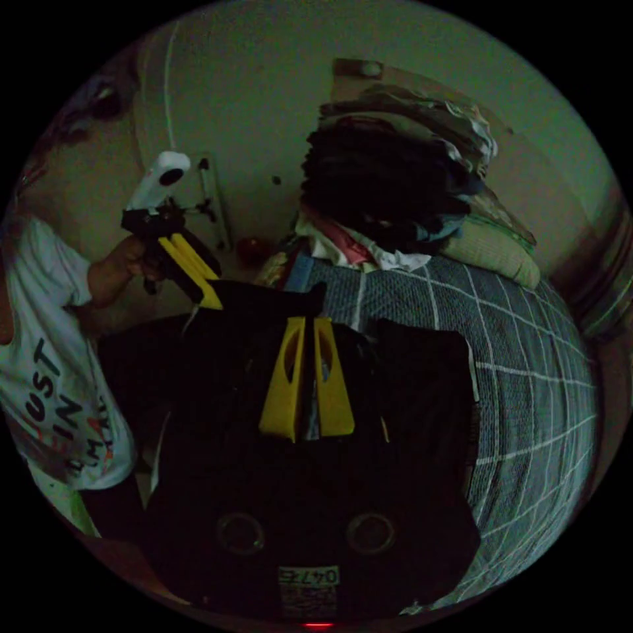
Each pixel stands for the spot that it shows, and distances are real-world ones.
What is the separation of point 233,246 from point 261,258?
0.369m

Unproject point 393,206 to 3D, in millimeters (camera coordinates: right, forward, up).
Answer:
(163, 319, 234)

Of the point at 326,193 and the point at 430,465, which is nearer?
the point at 430,465

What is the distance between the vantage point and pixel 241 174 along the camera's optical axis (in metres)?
0.949

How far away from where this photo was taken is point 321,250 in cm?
44.9

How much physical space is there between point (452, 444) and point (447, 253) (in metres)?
0.561

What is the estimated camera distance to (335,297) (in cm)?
40.1

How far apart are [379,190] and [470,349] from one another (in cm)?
39.6

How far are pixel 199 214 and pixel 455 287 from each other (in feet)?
5.585

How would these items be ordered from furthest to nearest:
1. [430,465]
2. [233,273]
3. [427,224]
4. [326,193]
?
1. [233,273]
2. [326,193]
3. [427,224]
4. [430,465]

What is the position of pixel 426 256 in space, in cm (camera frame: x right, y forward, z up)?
(31.6, 45.2, 18.1)

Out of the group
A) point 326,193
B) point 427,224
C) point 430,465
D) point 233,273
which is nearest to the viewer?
point 430,465

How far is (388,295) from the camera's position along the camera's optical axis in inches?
16.55

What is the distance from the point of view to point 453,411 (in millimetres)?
274

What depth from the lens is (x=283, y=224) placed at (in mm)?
1218

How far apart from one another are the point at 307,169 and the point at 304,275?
0.322m

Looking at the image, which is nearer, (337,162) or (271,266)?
(337,162)

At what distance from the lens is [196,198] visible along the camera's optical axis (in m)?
1.066

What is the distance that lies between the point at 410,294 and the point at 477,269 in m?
0.406

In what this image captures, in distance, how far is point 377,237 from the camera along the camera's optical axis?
1.301ft

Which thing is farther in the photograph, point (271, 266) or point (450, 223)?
point (271, 266)

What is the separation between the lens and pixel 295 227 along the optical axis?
525 millimetres

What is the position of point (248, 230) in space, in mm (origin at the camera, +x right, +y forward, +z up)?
(-512, 1300, 699)
